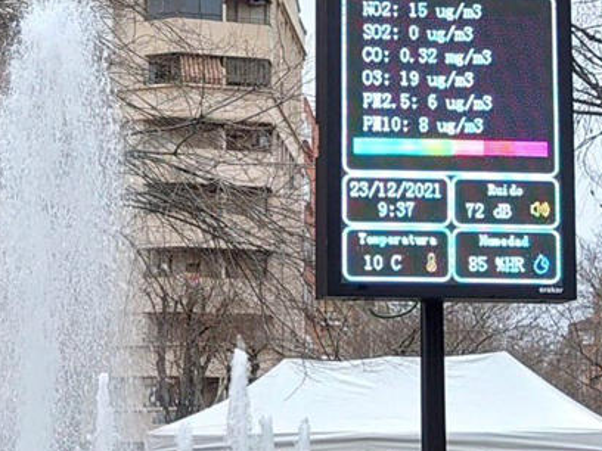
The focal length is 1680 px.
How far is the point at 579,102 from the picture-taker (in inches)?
694

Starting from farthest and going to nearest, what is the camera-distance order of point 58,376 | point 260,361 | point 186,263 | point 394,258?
point 260,361, point 186,263, point 58,376, point 394,258

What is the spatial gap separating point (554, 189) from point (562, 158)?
16cm

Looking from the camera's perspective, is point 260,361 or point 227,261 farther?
point 260,361

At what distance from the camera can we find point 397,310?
4194cm

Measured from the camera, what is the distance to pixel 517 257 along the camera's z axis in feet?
23.3

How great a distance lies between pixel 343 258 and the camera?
6927 millimetres

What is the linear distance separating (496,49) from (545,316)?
4768cm

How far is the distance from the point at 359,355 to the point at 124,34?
23661 mm

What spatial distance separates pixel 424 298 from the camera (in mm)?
7009

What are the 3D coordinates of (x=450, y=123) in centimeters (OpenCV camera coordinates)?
(64, -44, 714)

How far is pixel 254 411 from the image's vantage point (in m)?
20.9

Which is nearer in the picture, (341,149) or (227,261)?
(341,149)

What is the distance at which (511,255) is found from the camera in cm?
709

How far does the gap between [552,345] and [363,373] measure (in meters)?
35.1

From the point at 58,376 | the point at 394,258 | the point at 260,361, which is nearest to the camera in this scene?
the point at 394,258

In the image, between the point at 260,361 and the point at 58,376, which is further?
the point at 260,361

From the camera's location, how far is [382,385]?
2132cm

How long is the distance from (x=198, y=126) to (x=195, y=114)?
11.3 ft

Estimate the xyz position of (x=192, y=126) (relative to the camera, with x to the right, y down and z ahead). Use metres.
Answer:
(-1.18, -1.08, 18.33)

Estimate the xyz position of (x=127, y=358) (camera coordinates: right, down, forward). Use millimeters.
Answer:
(-3720, 2865, 35965)

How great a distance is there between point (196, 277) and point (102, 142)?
13.4 metres

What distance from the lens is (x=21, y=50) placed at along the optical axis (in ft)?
56.1
